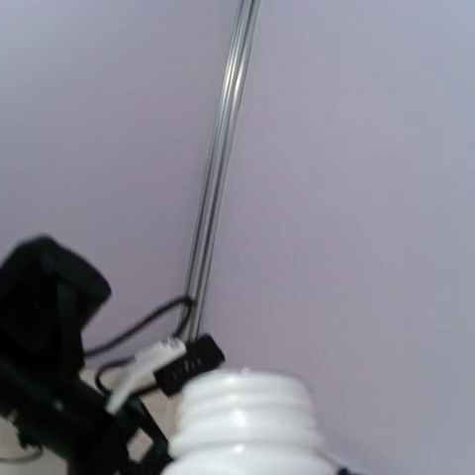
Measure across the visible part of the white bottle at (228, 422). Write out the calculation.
Real size ~ 2.4 cm
Edges: (177, 422), (316, 422)
Apparent size = 316 - 177 = 139 px
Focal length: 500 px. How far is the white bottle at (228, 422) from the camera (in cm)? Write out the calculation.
Distance = focal length * real size / apparent size = 500 * 2.4 / 139 = 8.6 cm
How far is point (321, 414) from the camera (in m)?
0.749
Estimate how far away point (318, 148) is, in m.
0.795
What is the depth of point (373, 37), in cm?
72.2
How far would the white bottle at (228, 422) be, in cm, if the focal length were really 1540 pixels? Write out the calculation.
Distance = focal length * real size / apparent size = 1540 * 2.4 / 139 = 26.6 cm
